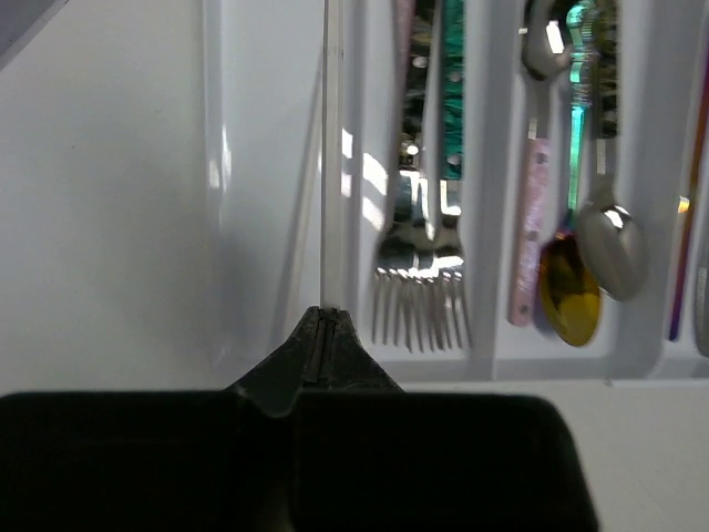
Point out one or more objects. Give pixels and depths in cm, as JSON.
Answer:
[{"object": "gold-bowled spoon", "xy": [568, 290], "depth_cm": 26.6}, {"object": "thin pale stick", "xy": [329, 166], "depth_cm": 25.6}, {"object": "silver spoon", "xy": [612, 249], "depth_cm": 26.5}]

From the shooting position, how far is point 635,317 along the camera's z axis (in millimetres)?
278

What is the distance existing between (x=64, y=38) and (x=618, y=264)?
1.131 feet

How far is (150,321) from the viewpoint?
260 mm

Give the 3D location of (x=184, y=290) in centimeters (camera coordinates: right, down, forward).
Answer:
(-9.6, 1.2, 25.9)

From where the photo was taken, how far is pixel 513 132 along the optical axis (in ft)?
0.844

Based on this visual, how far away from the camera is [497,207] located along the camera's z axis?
261mm

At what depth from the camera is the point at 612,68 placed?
0.830ft

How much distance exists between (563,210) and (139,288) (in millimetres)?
261

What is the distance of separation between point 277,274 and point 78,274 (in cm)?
11.6

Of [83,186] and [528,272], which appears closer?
[83,186]

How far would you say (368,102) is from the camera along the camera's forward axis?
0.824 feet

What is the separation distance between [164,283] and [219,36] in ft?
0.473

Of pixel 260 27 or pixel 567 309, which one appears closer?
pixel 260 27

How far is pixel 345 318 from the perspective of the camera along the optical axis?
0.133 m

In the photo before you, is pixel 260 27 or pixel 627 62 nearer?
pixel 260 27

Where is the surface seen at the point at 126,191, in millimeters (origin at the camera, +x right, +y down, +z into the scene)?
(-126, -45, 248)

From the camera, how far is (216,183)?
0.252m
